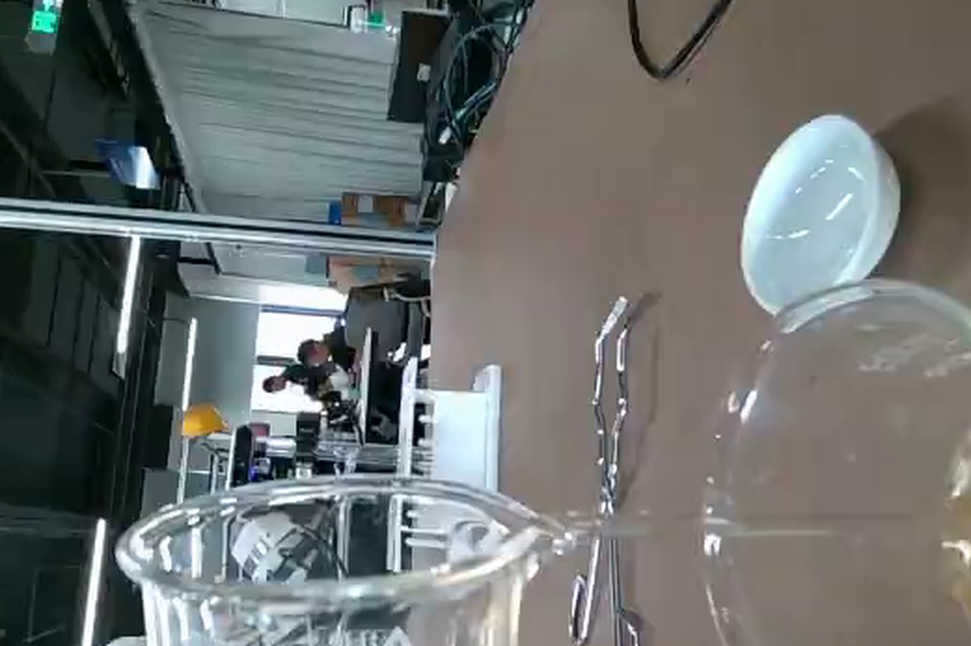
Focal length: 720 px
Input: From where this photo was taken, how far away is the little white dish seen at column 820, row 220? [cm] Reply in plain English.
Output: The little white dish seen at column 820, row 220 appears at a camera distance of 25cm.
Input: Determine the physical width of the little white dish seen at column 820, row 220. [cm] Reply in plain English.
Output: Side to side, the width of the little white dish seen at column 820, row 220 is about 6cm.
